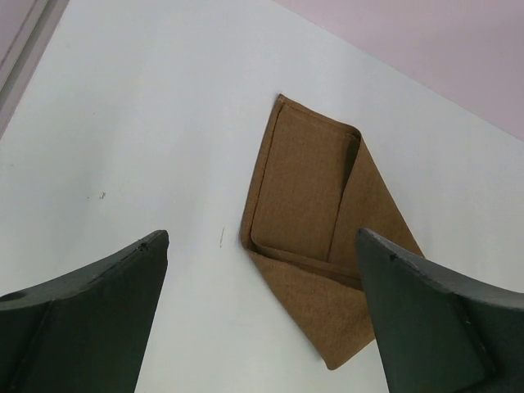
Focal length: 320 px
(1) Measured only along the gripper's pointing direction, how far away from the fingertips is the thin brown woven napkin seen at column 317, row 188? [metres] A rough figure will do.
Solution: 0.22 metres
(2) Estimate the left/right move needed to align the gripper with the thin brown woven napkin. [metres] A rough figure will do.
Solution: 0.08 metres right
